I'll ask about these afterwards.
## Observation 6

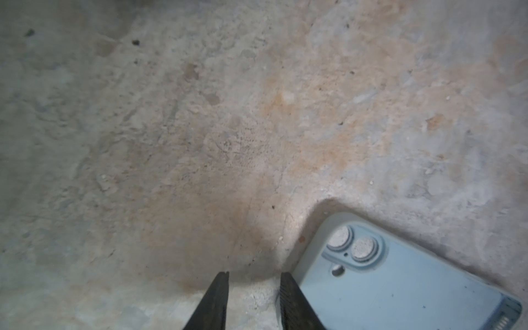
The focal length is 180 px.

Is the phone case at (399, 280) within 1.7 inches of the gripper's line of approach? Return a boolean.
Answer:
false
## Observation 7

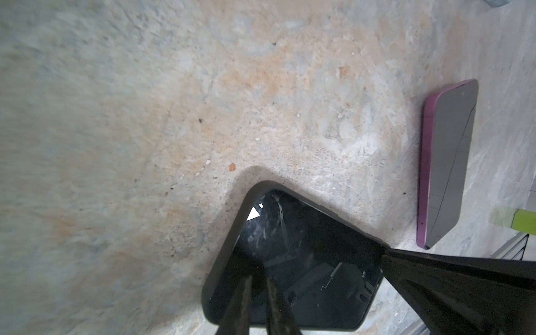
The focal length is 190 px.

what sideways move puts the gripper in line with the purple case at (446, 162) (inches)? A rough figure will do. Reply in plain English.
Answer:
That's 7 inches right.
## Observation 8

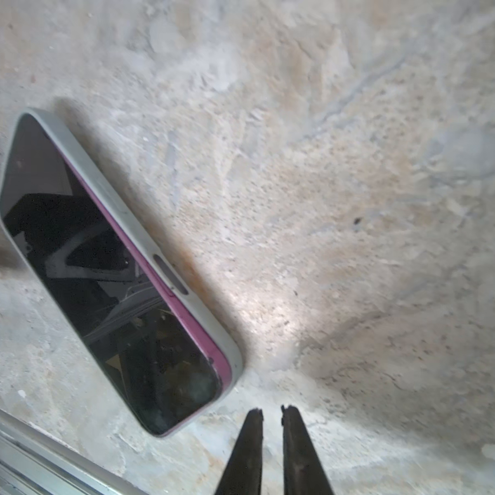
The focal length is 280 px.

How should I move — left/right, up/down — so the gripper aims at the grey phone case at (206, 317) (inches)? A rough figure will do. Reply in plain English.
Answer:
1 inch left and 1 inch up should do it.
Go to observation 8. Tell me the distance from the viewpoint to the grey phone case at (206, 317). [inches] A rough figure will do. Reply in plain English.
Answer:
Its depth is about 5 inches.
